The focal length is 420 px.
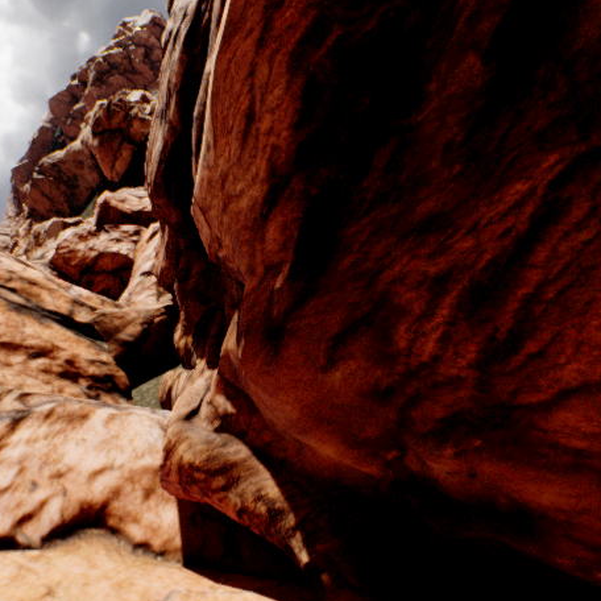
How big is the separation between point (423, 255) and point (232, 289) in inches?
264

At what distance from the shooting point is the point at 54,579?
7.27m

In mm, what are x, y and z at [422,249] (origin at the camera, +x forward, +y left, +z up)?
(4823, -1311, 538)

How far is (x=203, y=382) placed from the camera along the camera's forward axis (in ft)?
33.2

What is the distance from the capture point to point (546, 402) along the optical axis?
4023 mm

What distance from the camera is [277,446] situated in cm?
775

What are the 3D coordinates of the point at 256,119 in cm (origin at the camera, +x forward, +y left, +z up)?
(538, 57, 222)

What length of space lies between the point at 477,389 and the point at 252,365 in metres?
3.35

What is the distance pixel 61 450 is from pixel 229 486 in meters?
6.07

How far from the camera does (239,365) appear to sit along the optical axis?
7.87 metres

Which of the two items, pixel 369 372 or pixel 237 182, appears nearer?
pixel 369 372

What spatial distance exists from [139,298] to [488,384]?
2379 centimetres

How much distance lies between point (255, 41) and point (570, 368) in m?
4.79

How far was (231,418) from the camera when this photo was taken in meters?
8.51

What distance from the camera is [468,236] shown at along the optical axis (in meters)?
4.54

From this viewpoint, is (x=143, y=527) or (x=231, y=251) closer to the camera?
(x=231, y=251)

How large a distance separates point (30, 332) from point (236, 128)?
627 inches

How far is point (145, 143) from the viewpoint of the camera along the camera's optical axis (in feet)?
215

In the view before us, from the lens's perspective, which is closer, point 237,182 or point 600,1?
point 600,1

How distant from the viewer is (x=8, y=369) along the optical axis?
14385 mm

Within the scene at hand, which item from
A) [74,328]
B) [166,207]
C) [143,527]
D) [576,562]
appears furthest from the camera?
[74,328]

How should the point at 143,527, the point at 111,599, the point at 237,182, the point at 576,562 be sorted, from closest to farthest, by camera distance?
the point at 576,562 → the point at 237,182 → the point at 111,599 → the point at 143,527

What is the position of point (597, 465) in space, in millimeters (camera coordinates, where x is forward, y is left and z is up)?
(3865, -2600, -1473)
